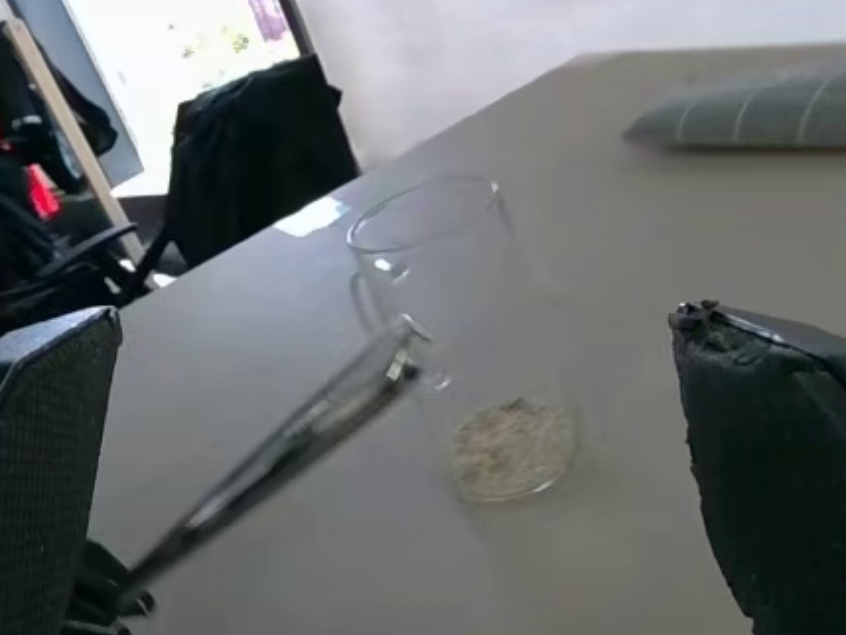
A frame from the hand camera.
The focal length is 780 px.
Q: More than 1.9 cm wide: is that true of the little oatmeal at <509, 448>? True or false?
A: True.
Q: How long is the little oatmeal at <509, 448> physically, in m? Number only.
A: 0.057
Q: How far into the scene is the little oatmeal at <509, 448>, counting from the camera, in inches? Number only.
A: 13.7
